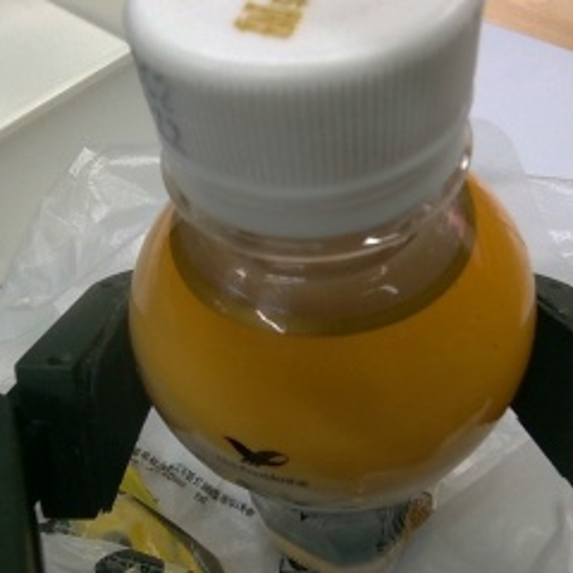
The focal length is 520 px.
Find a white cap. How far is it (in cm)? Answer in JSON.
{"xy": [311, 91], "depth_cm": 4.4}
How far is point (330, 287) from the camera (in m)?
0.062
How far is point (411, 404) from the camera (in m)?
0.065
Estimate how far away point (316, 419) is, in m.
0.066
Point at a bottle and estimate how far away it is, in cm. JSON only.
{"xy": [330, 297], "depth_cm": 6.3}
